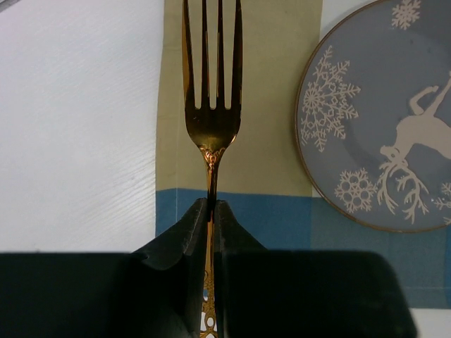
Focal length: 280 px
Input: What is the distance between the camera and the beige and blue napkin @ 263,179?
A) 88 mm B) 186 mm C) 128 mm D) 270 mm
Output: D
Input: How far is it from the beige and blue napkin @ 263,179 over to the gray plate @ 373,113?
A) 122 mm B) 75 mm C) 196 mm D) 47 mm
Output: A
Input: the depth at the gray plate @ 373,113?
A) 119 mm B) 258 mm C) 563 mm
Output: B
